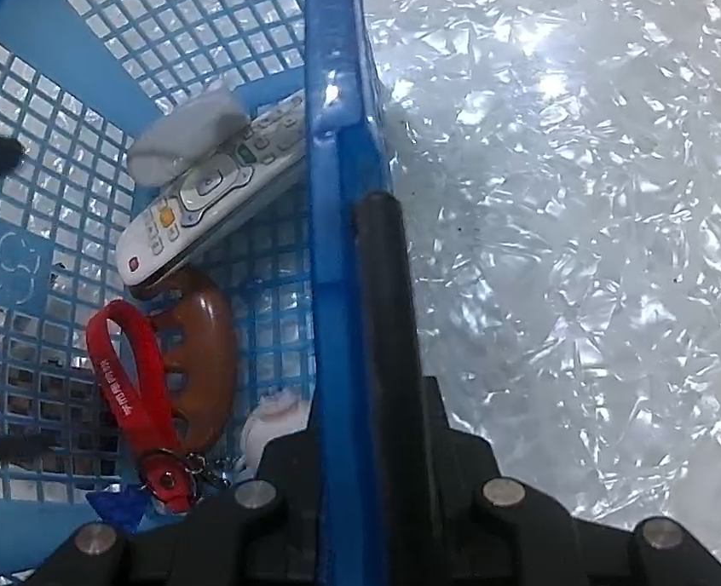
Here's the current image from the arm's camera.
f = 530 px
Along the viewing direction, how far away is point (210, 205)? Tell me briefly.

Estimated at 212 mm.

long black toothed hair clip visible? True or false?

False.

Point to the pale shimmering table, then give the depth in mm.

(666, 188), 195 mm

